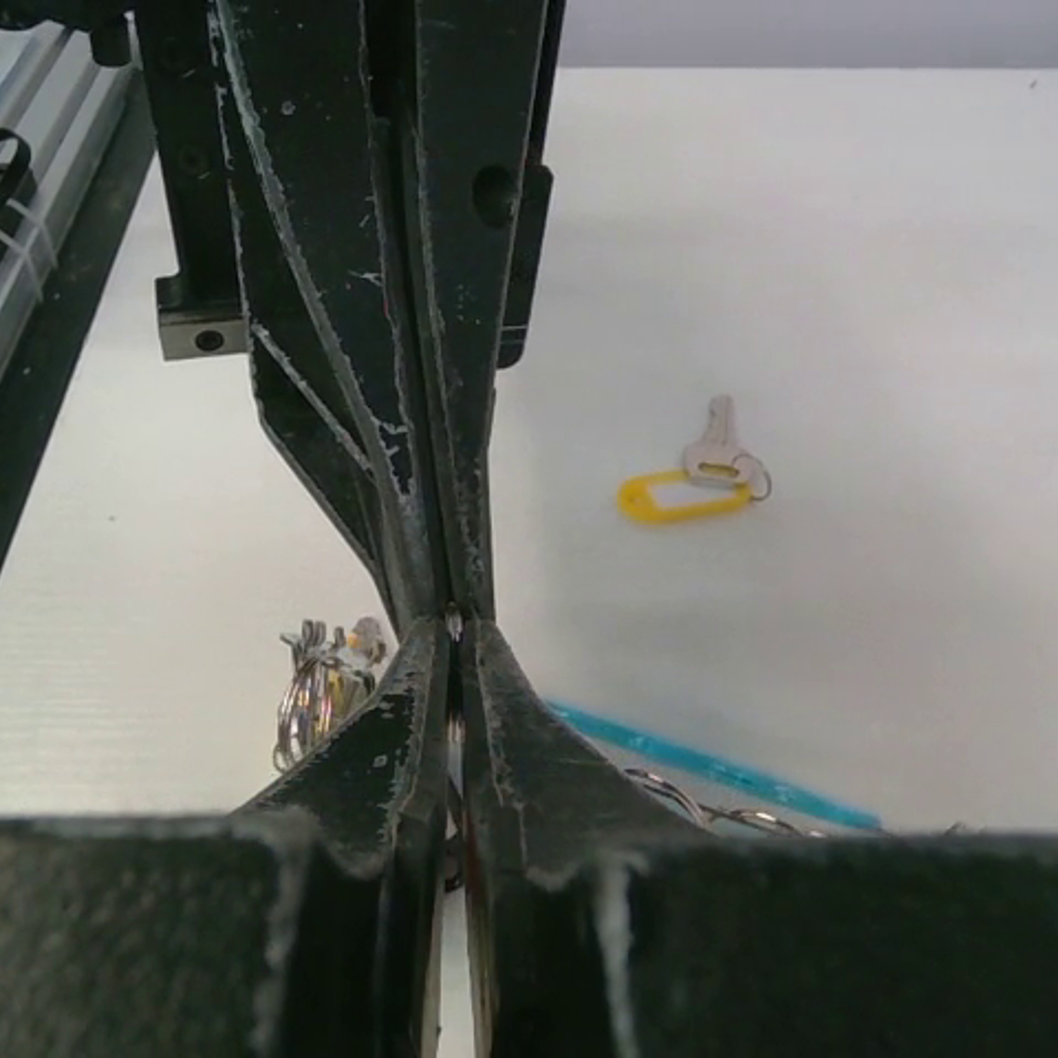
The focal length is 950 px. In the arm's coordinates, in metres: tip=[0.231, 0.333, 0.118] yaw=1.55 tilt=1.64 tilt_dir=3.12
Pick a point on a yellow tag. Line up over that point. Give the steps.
Yellow tag: at (635, 501)
Spot straight below the gripper: (462, 920)
Gap right in the picture ≈ 0.062 m
Gap up in the picture ≈ 0.145 m
Picture right, in the arm's axes = (cos(yaw), sin(yaw)) = (cos(1.55), sin(1.55)) = (0.021, 1.000)
Picture up, in the arm's axes = (-sin(yaw), cos(yaw)) = (-1.000, 0.021)
Move = gap right × picture right + gap up × picture up = 0.062 × (0.021, 1.000) + 0.145 × (-1.000, 0.021) = (-0.144, 0.065) m
New position = tip + move = (0.231, 0.333) + (-0.144, 0.065) = (0.087, 0.398) m
Distance to move = √((-0.144)² + 0.065²) = 0.158 m
Lined up before the move (within 0.02 m)? 0.158 ≥ 0.02, so no
